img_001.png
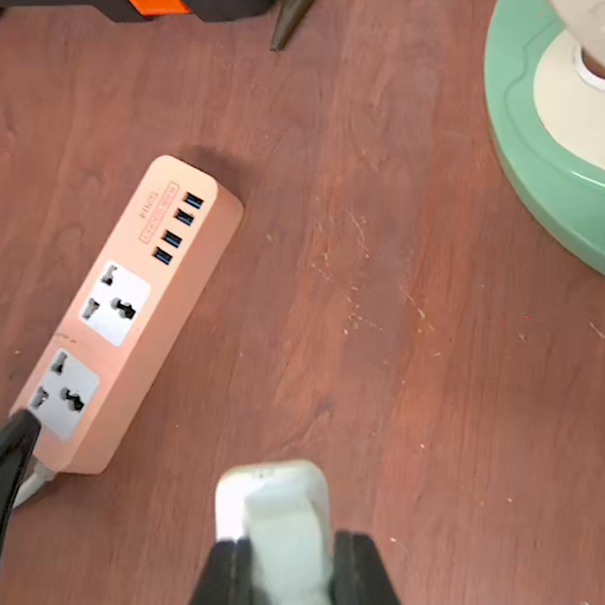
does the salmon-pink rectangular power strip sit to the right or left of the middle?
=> left
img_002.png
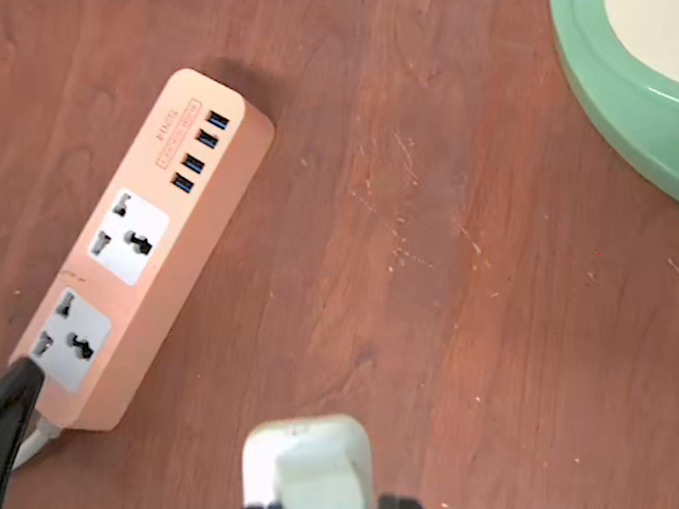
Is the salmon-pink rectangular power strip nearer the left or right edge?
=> left
